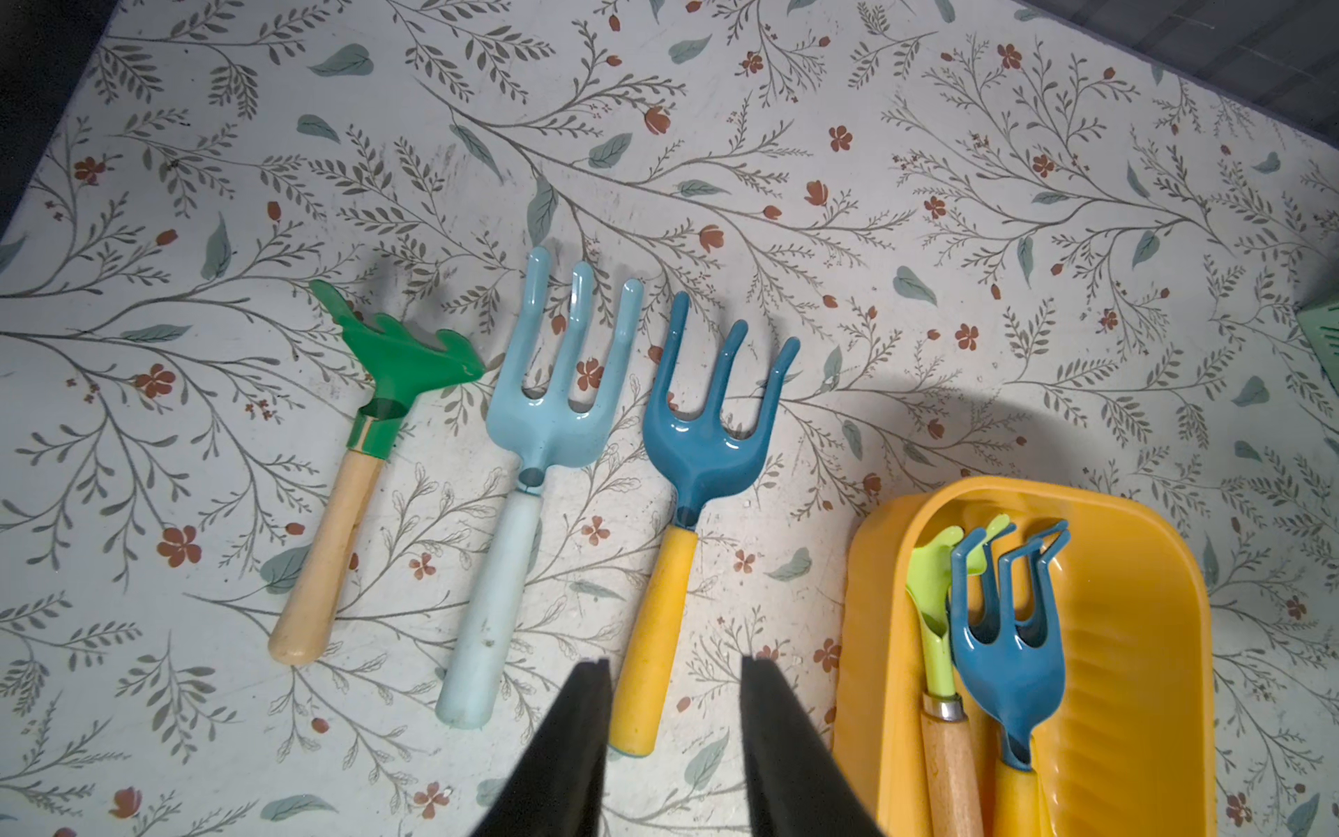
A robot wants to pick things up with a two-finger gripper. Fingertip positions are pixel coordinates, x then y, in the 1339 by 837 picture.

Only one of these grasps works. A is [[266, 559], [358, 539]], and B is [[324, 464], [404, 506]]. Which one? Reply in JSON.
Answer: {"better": "B", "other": "finger_hits_object"}

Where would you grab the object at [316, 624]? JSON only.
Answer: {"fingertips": [[328, 465], [420, 467]]}

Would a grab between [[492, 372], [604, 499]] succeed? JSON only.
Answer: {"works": false, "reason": "slips"}

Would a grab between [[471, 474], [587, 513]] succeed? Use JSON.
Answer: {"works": true}

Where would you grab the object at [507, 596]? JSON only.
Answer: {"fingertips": [[469, 460], [586, 492]]}

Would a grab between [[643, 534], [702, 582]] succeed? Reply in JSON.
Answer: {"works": true}

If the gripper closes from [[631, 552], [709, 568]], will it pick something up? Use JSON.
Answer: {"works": true}

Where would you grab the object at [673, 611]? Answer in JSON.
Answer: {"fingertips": [[616, 531], [733, 552]]}

